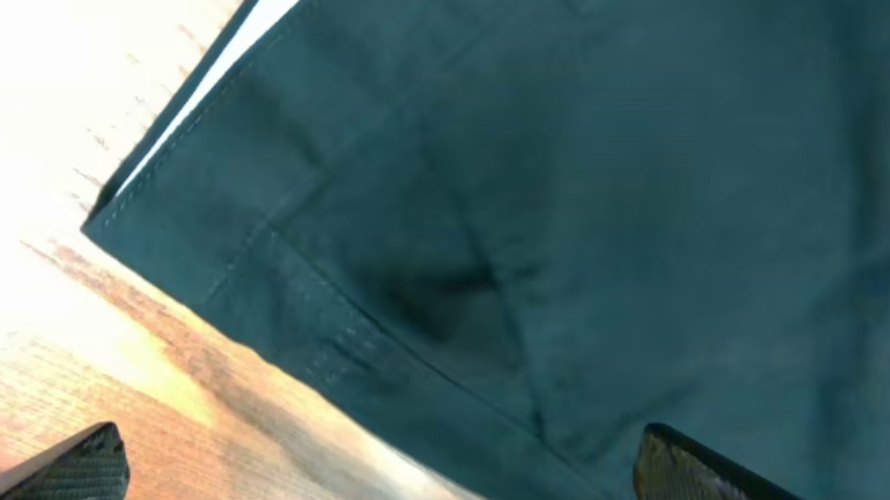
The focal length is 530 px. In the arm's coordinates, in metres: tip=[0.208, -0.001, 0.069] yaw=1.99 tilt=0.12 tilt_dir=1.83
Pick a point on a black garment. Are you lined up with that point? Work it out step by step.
Black garment: pixel (523, 196)
Spot straight below the gripper: (351, 249)
Offset right in the picture ≈ 0.055 m
Offset up in the picture ≈ 0.016 m
Picture right, in the arm's axes = (cos(yaw), sin(yaw)) = (cos(1.99), sin(1.99)) = (-0.407, 0.913)
Picture up, in the arm's axes = (-sin(yaw), cos(yaw)) = (-0.913, -0.407)
Move = offset right · picture right + offset up · picture up = 0.055 · (-0.407, 0.913) + 0.016 · (-0.913, -0.407) = (-0.037, 0.044) m
New position = tip + move = (0.208, -0.001) + (-0.037, 0.044) = (0.171, 0.043) m
Length of the move = √((-0.037)² + 0.044²) = 0.057 m
Lined up (within 0.02 m)? 0.057 ≥ 0.02, so no
